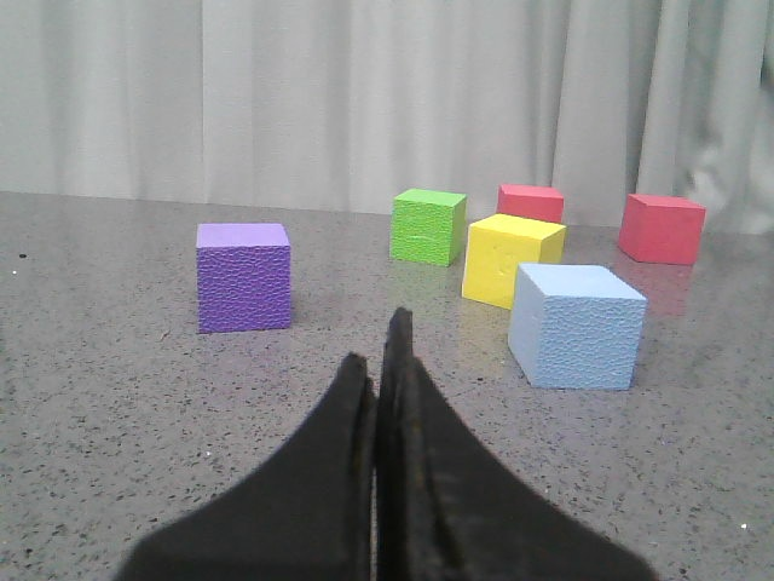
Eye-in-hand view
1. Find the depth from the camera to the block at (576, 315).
The block at (576, 315) sits about 338 millimeters away.
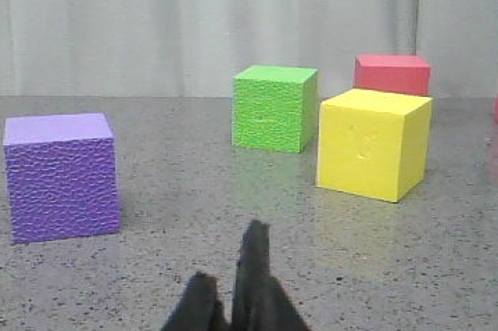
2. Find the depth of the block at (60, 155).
The block at (60, 155) sits about 381 millimeters away.
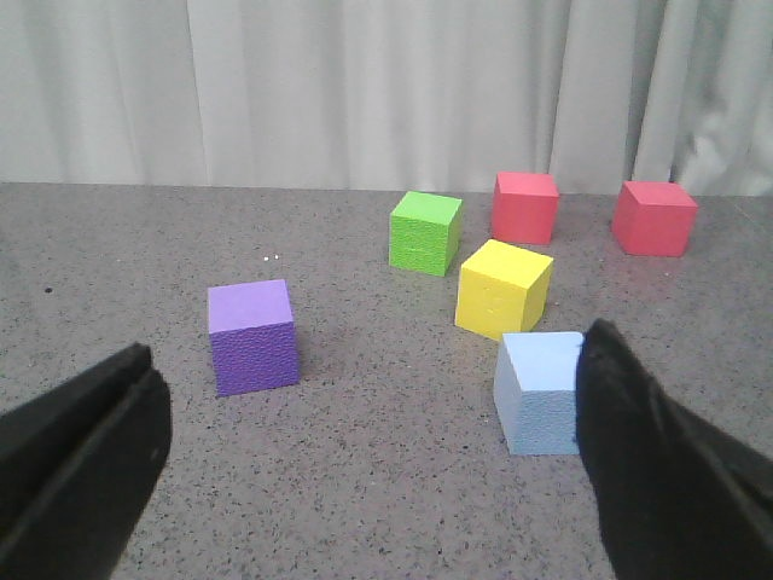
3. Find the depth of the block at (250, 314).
The block at (250, 314) sits about 432 millimeters away.
